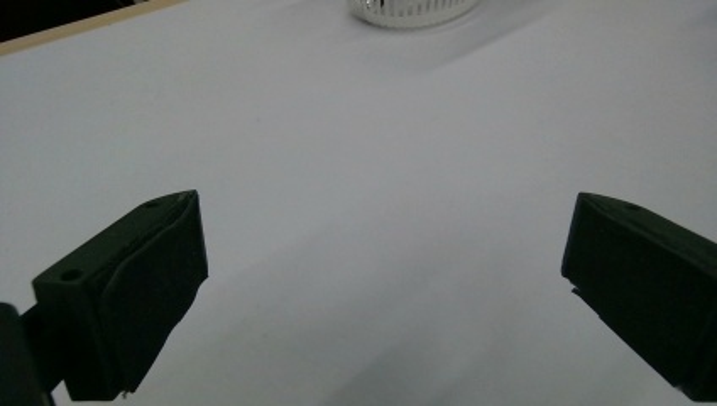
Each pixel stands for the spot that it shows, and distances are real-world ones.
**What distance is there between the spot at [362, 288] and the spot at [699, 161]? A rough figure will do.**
Roughly 7 inches

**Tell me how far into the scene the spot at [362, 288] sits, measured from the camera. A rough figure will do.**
Roughly 6 inches

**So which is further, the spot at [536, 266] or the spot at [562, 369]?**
The spot at [536, 266]

